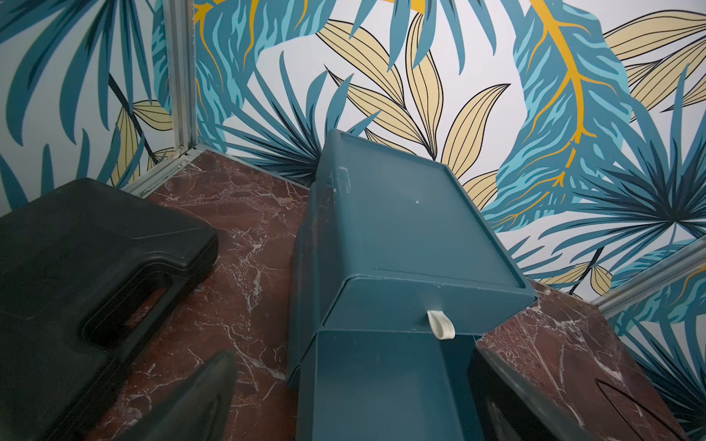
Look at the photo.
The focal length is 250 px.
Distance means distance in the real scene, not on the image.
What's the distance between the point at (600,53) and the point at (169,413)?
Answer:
Approximately 26.0 inches
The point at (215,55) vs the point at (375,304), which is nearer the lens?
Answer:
The point at (375,304)
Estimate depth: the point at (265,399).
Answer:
Approximately 11.2 inches
